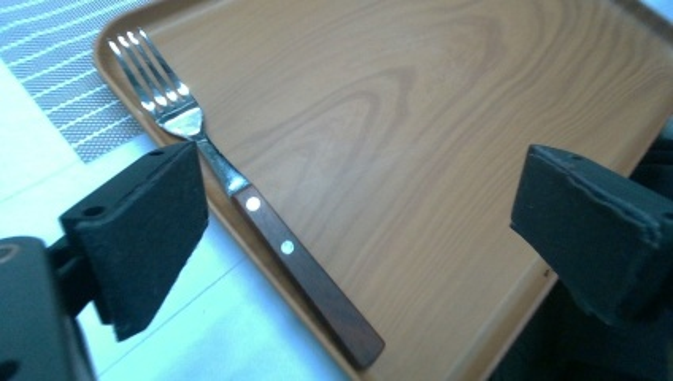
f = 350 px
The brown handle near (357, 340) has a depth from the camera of 148 mm.
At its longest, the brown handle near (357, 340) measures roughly 98 mm.
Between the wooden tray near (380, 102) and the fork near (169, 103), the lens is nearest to the fork.
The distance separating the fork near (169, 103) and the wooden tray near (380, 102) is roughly 120 mm.
